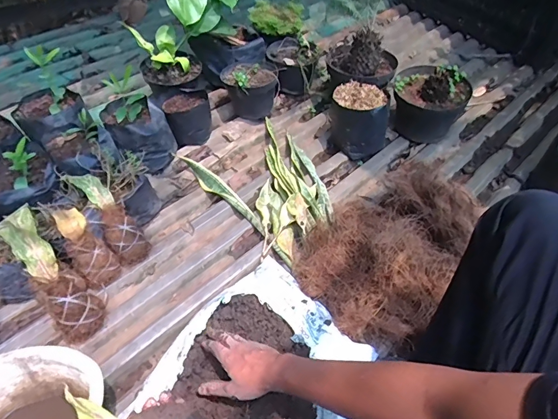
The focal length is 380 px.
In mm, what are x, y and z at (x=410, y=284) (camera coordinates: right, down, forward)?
(244, 140, 702)

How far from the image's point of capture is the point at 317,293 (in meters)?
0.749

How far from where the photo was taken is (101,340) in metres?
0.789

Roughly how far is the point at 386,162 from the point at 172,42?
69.6 centimetres

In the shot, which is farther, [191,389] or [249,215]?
[249,215]

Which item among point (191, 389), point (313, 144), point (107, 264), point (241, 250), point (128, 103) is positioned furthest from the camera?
point (313, 144)

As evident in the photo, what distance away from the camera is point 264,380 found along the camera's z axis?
1.839ft

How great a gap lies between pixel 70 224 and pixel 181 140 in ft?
1.391

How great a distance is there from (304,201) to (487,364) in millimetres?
581

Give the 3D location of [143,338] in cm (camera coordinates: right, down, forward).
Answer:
(-26.6, 25.6, 78.1)

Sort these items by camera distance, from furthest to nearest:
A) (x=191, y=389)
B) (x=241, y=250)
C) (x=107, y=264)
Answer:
(x=241, y=250)
(x=107, y=264)
(x=191, y=389)

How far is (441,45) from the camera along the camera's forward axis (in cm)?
155.7

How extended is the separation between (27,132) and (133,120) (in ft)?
0.778

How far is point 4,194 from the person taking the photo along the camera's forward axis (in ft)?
2.841

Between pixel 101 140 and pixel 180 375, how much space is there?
2.057 ft

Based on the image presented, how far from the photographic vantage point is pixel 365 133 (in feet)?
3.384

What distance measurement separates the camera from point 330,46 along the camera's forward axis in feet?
4.768

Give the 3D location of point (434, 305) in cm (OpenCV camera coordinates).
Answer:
(28.8, 17.7, 69.7)

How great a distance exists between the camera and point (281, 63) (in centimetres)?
125.8

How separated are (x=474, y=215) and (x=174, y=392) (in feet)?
2.194

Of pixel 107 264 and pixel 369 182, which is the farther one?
pixel 369 182

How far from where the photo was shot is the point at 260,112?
1180 millimetres
